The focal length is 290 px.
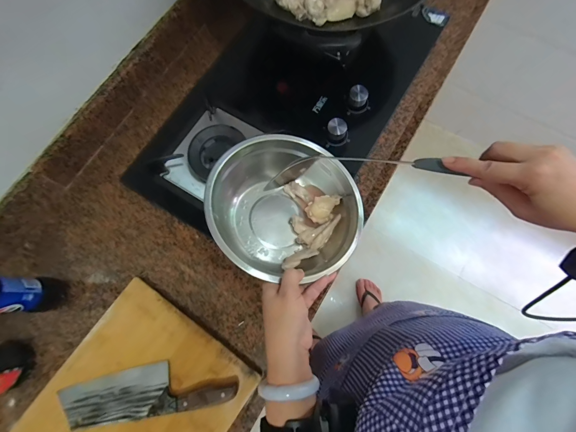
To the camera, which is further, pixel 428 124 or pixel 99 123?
pixel 428 124

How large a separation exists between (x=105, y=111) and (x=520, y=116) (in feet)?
5.184

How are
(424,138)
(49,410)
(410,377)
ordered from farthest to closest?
(424,138) > (49,410) > (410,377)

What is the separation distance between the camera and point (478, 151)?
1475 millimetres

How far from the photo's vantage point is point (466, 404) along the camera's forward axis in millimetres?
193

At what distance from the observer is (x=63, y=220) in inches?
24.27

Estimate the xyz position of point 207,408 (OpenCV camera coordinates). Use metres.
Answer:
(-0.132, 0.317, 0.485)

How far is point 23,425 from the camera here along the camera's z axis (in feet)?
1.621

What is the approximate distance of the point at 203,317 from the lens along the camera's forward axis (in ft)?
1.806

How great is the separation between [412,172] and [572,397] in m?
1.341

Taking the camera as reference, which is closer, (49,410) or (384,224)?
(49,410)

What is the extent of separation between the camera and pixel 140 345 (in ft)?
1.714

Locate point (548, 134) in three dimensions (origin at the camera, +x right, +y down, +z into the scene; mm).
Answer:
(1131, -356, 1279)

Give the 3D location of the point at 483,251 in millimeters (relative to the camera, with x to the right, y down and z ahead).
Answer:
(915, 167, 1376)

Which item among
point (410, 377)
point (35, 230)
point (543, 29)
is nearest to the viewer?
point (410, 377)

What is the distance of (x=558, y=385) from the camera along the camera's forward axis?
19.8cm

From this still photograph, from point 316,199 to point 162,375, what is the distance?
401mm

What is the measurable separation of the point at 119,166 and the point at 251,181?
0.342 metres

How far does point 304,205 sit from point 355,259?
34.94 inches

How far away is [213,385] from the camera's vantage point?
19.02 inches

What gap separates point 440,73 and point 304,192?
1.527 ft

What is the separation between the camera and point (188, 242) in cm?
59.6
